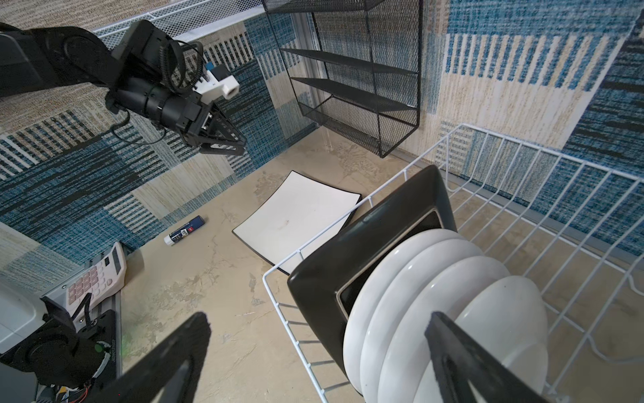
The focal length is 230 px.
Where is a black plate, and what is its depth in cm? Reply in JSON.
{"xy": [327, 280], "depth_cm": 20.6}
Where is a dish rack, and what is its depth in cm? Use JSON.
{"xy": [520, 183], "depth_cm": 39.0}
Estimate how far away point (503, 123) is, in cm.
40.0
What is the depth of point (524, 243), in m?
0.376
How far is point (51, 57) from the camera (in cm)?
27.1
